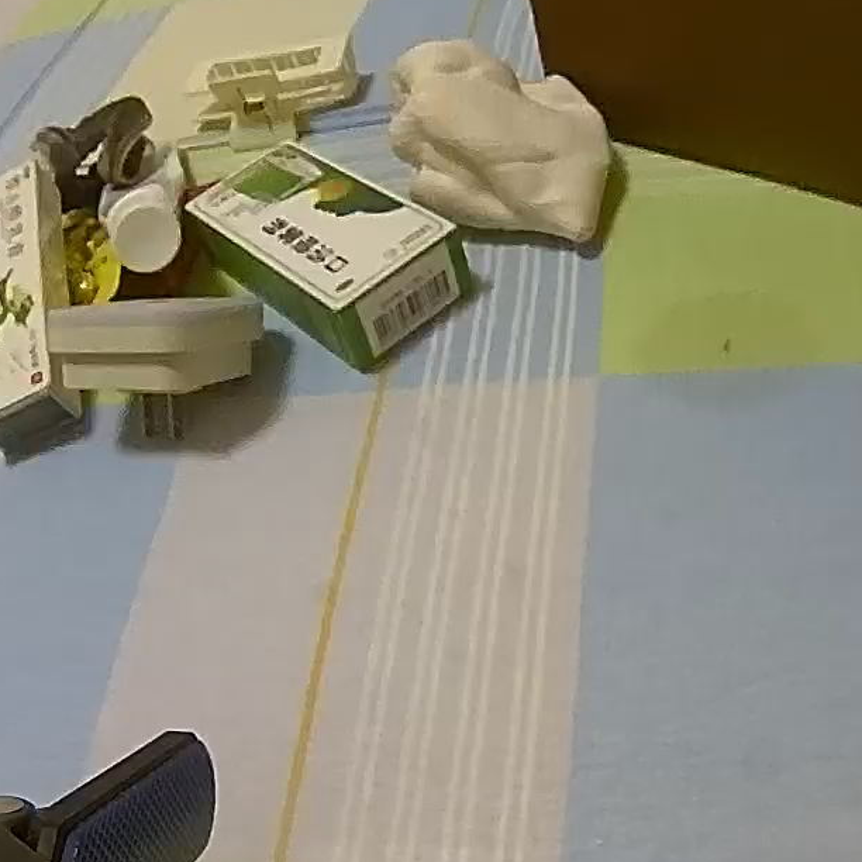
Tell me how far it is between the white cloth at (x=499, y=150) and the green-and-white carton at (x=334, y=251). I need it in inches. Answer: 3
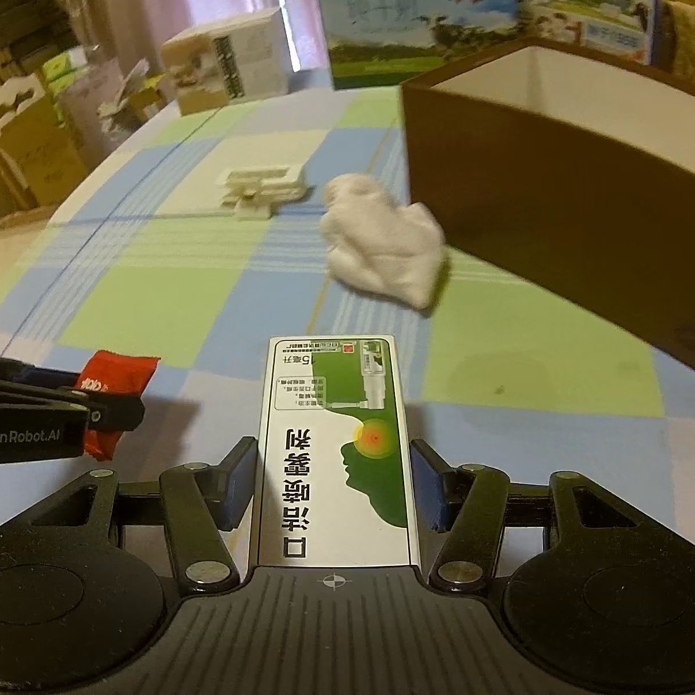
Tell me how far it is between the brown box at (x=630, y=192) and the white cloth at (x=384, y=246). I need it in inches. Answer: 6
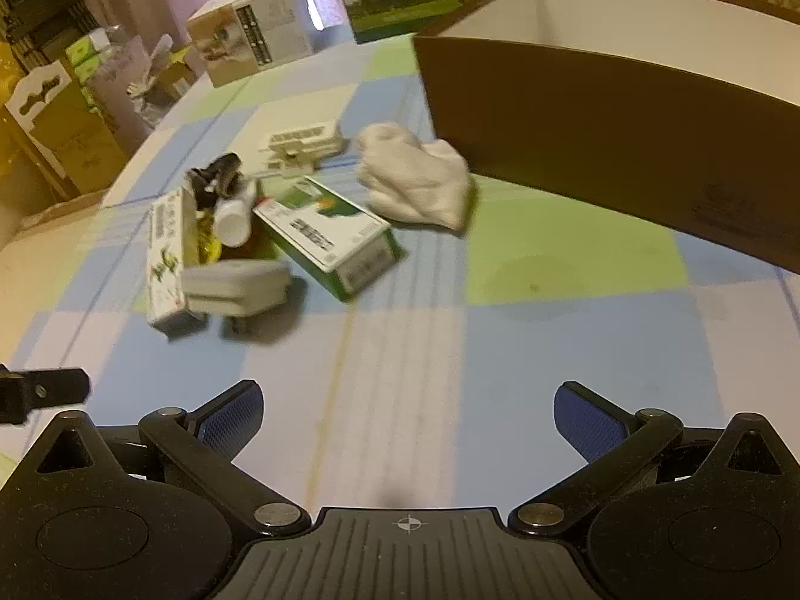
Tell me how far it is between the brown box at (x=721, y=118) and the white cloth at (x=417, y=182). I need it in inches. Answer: 8
